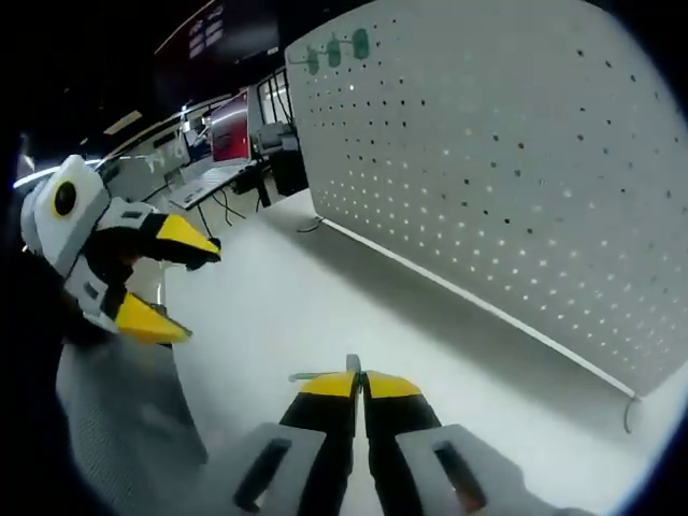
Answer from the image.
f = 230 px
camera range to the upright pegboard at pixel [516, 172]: 153 mm
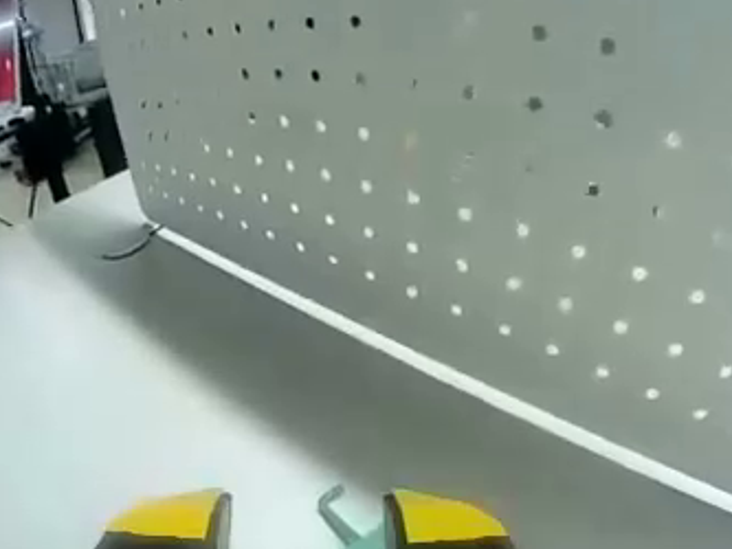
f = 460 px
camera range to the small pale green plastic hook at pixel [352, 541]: 173 mm
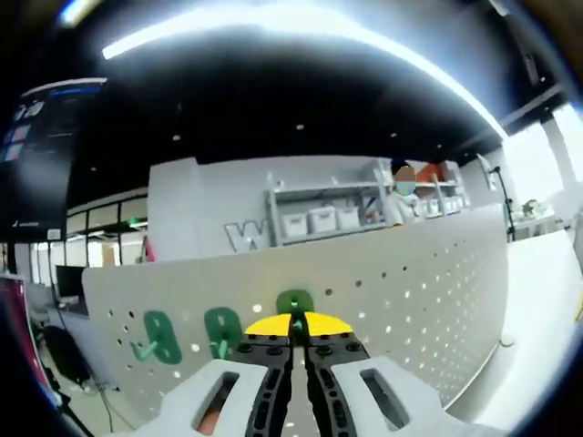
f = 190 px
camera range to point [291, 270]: 128 mm
